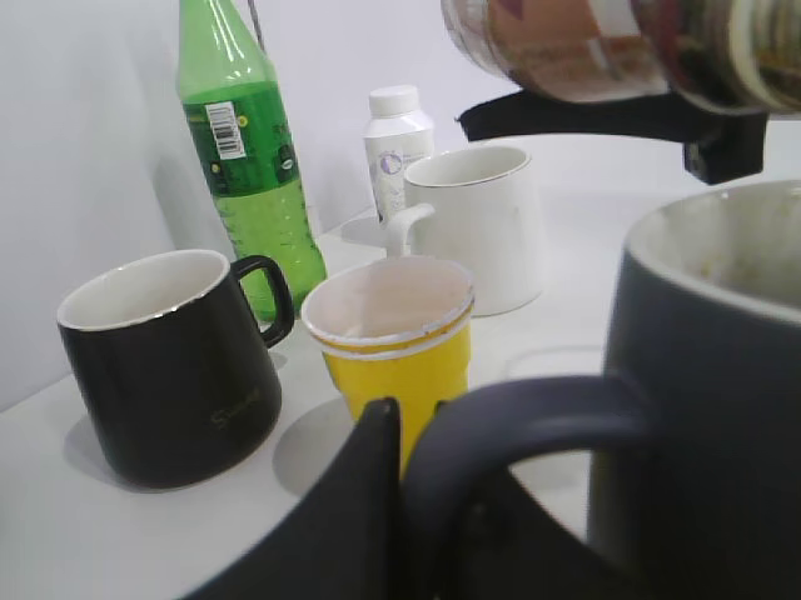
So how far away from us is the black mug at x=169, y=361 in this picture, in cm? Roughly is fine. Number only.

27

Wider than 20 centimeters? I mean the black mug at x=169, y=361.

no

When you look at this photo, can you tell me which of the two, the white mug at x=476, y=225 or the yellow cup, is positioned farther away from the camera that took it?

white mug

